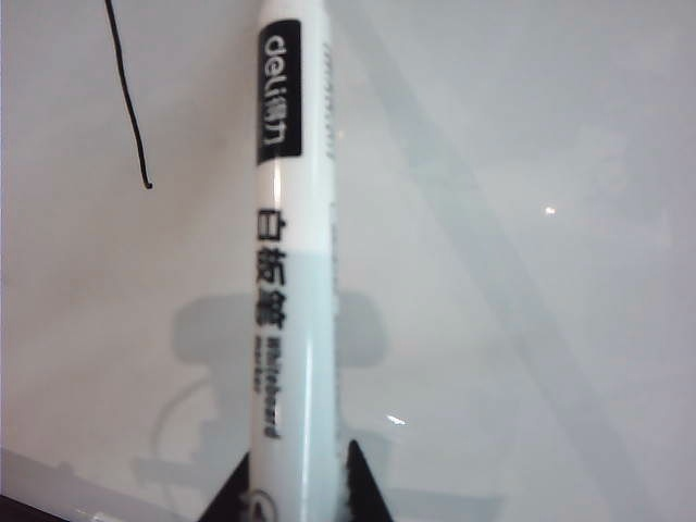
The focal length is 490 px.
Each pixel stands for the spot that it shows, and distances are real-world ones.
Input: how far away is the spot at (42, 456) from the spot at (287, 123)
Output: 15 in
Input: Which of the spot at (350, 505) and the spot at (42, 456) is the camera farther from?
Output: The spot at (42, 456)
Input: which is deeper the spot at (67, 446) or the spot at (310, 333)
Output: The spot at (67, 446)
